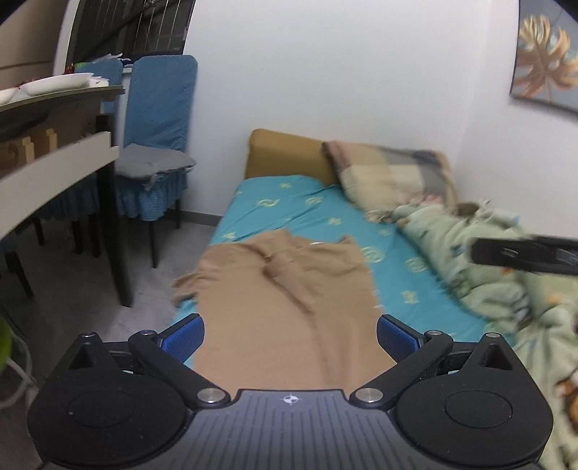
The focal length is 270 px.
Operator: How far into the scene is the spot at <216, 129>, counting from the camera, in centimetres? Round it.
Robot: Maybe 119 centimetres.
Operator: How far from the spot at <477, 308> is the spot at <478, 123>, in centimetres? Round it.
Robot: About 107 centimetres, straight-line.
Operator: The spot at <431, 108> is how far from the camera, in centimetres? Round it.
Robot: Roughly 111 centimetres from the viewpoint.
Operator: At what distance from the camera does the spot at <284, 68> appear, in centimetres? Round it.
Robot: It's 104 centimetres away.
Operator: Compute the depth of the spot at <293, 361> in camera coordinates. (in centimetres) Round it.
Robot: I'd say 39 centimetres.
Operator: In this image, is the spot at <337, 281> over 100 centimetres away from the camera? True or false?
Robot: False
